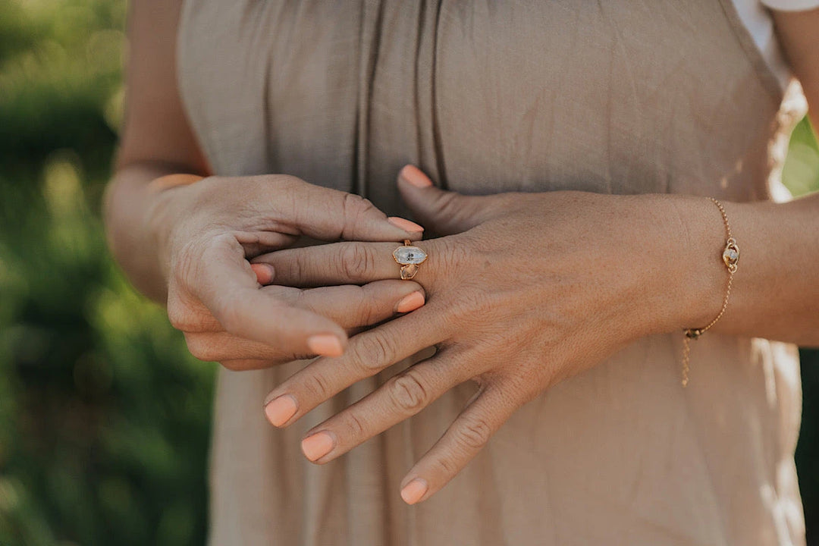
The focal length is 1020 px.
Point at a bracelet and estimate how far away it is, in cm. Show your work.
Position in the image: (731, 269)
Edge pixels: (682, 385), (722, 204)
Size in pixels = √((722 − 682)² + (385 − 204)²) = 185 px
Actual size ≈ 6.9 cm
Depth = focal length × actual size / size in pixels = 1020 × 6.9 / 185 = 38.0 cm
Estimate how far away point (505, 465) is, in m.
0.408
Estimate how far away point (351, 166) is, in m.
0.419
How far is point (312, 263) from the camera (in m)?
0.373
